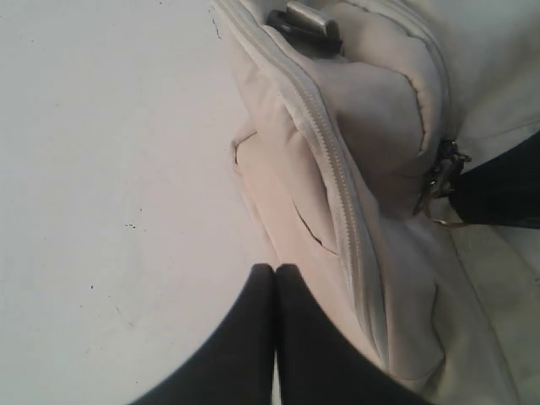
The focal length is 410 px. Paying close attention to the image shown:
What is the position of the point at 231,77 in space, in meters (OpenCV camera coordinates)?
(-0.037, -0.107, 0.416)

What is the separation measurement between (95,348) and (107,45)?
30.1 cm

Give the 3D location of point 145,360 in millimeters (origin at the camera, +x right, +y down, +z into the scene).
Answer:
(-91, 131, 310)

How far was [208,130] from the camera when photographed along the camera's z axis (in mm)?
392

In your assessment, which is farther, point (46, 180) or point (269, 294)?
point (46, 180)

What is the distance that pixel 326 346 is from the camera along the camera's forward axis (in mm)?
76

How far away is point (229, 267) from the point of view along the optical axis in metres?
0.335

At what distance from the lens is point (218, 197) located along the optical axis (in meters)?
0.362

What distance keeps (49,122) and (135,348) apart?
0.235m

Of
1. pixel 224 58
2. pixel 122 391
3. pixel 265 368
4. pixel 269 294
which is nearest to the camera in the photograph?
pixel 265 368

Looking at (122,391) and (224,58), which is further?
(224,58)

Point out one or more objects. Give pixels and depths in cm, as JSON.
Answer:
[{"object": "desk", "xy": [101, 169], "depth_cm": 38.3}]

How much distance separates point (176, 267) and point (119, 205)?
0.262 ft

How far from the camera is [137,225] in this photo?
0.356 metres

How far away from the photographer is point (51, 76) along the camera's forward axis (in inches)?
17.02

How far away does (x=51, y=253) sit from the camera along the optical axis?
35.1 centimetres

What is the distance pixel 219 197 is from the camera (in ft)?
1.187

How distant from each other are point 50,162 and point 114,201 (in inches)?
3.09
